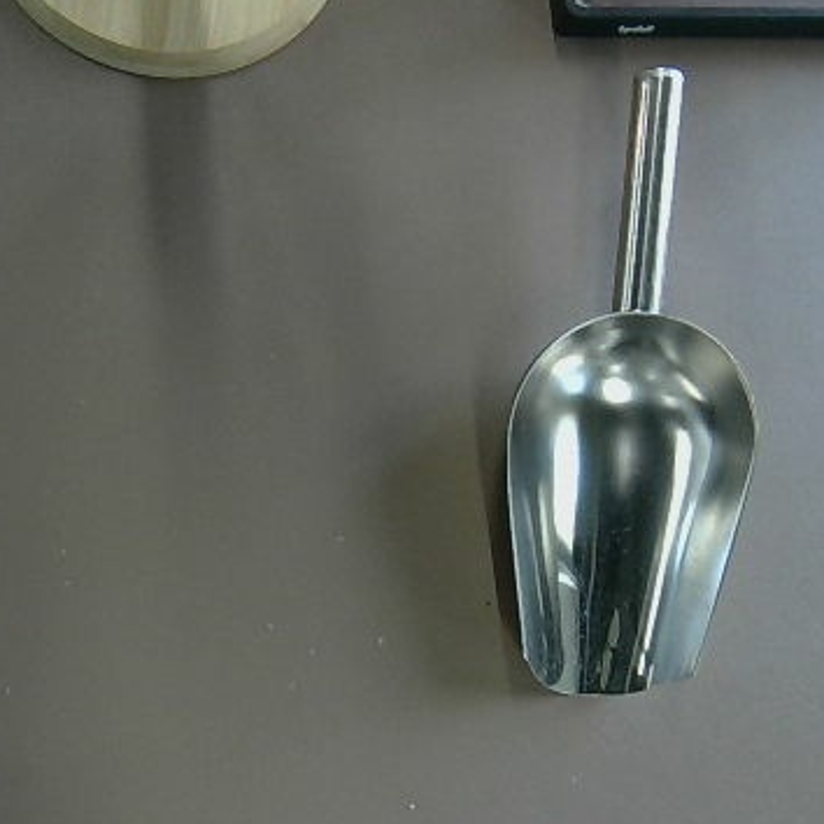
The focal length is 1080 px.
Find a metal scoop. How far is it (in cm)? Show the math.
Pixel: (631, 417)
Edge pixels: (631, 112), (631, 690)
Size in the image = 690 - 112 = 578 px
Actual size ≈ 22.1 cm
Distance from the camera = focal length * actual size / size in the image = 1080 * 22.1 / 578 = 41.3 cm
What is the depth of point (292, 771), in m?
0.408
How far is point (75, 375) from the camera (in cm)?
41.7
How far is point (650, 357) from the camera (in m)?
0.410
